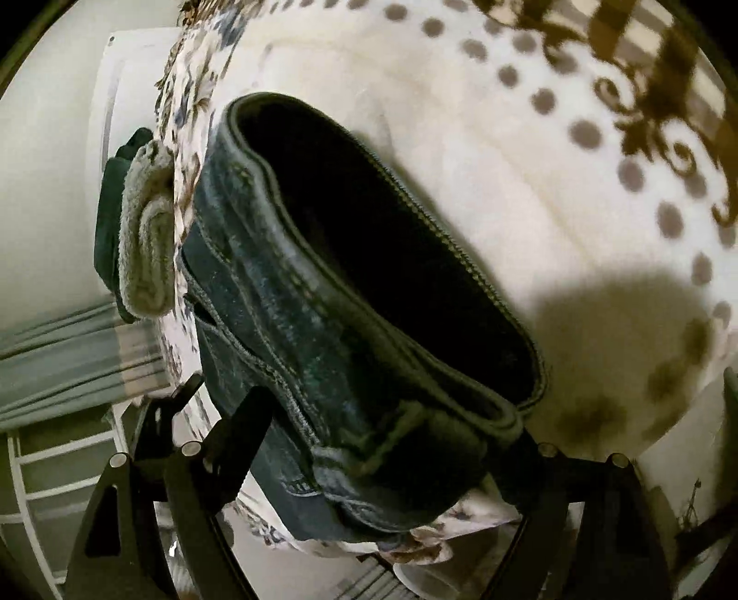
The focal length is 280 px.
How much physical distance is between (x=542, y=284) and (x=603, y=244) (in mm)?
27

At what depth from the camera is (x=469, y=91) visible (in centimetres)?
7.7

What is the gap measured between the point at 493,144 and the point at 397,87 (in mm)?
47

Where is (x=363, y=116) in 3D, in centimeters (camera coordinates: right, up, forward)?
(-0.1, 8.6, 10.3)

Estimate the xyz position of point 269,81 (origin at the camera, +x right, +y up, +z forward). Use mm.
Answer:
(-63, 148, 129)

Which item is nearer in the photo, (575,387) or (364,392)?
(364,392)

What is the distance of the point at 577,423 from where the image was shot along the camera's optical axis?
8.1 cm

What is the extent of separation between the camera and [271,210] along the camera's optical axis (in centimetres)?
6.1

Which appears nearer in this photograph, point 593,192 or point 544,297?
point 593,192

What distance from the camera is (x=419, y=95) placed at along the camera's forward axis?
8.8 centimetres

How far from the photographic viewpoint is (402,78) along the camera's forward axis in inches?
3.41

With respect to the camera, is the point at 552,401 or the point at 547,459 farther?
the point at 552,401

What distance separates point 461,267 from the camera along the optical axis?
0.098m

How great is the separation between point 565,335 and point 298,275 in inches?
3.50

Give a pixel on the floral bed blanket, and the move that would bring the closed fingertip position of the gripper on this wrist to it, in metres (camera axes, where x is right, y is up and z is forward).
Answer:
(485, 152), offset (0.042, 0.095, -0.045)

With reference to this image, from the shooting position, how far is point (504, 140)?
78 millimetres

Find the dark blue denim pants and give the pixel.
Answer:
(351, 295)

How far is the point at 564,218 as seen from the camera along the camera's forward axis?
2.87 inches
